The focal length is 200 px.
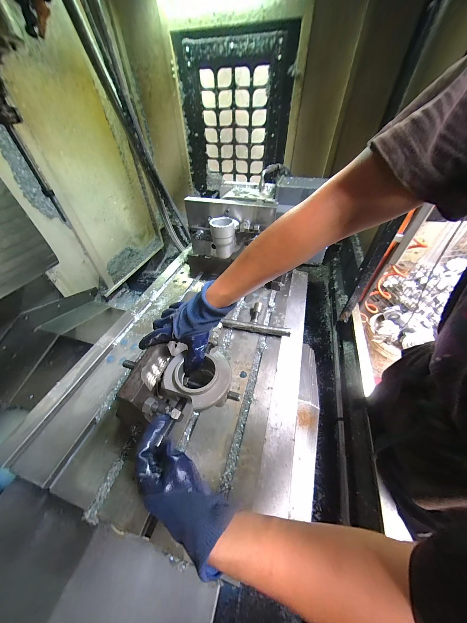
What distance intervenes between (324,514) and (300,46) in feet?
5.87

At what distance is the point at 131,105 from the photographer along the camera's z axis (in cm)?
96.3

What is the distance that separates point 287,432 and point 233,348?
0.26m

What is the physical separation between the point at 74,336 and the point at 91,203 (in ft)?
2.39

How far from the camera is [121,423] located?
0.46 m

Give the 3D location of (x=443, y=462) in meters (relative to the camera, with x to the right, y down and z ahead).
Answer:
(0.349, 0.251, 0.335)

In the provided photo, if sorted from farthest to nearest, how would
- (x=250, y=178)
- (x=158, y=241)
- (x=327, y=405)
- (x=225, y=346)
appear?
(x=158, y=241)
(x=250, y=178)
(x=327, y=405)
(x=225, y=346)

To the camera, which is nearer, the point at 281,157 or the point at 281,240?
the point at 281,240

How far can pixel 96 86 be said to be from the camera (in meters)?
0.90

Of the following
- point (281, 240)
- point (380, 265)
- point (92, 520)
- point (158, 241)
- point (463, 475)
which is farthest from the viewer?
point (158, 241)

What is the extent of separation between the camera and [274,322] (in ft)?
2.19

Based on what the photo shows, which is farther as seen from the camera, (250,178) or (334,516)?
(250,178)

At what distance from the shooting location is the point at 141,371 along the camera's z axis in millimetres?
335

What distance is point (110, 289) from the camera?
1.29 metres

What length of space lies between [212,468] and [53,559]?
288mm

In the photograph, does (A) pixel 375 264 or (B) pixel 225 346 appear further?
(A) pixel 375 264

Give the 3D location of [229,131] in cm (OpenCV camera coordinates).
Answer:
(-2.1, -97.1, 109.3)

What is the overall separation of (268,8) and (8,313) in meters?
1.66

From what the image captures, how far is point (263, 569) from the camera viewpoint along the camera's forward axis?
0.646 ft

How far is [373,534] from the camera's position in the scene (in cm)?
22.2

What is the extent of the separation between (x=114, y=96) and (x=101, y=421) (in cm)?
130.4

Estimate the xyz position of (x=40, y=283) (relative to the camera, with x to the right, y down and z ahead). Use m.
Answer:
(-0.866, -0.123, 0.905)

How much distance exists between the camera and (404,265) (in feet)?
2.84
